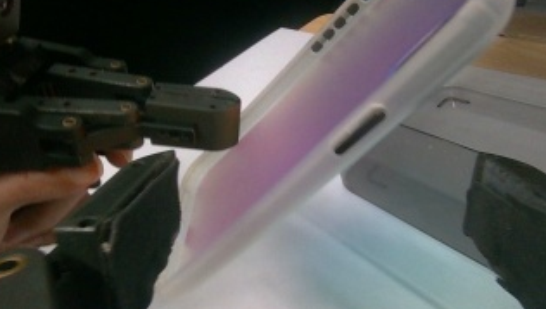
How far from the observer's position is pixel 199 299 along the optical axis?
0.284 meters

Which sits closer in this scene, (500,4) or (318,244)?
(500,4)

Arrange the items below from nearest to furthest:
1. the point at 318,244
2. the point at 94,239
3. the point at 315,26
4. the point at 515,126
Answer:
the point at 94,239 < the point at 318,244 < the point at 515,126 < the point at 315,26

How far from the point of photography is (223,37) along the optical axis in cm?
94.5

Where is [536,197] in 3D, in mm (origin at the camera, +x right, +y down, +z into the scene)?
(50, 8, 69)

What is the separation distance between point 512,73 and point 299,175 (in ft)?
1.181

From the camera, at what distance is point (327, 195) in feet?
1.045

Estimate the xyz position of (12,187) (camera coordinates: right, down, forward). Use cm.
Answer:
(-10.8, 1.4, 15.8)

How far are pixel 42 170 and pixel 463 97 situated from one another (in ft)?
1.140

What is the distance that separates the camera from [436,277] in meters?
0.239

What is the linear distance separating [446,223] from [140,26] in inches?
30.30

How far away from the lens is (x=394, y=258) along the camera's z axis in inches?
10.12

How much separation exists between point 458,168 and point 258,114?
0.109 meters

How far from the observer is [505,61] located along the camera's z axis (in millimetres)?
388

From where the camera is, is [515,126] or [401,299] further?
[515,126]

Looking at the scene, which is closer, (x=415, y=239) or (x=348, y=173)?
(x=415, y=239)

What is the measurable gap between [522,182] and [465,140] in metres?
0.267

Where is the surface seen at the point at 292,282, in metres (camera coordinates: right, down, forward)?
(0.015, 0.092, 0.269)

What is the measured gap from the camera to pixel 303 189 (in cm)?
10.1

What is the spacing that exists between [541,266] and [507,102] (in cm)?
31.7

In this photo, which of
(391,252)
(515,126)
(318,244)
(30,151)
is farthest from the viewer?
(515,126)

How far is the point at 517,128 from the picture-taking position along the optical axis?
30.6 cm

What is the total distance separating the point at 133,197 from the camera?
7.5 centimetres
